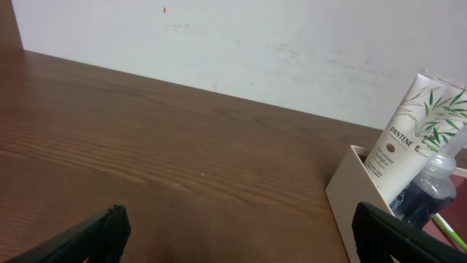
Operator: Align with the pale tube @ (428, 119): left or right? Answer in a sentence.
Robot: Measured against the claw, the pale tube lies right.
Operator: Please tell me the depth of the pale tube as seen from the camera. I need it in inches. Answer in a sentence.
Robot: Along the camera's viewing axis, the pale tube is 9.3 inches out.
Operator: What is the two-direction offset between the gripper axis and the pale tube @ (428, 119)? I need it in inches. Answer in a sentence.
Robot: To center the pale tube @ (428, 119) on the tool axis, the gripper moves 7.7 inches right and 0.8 inches down.
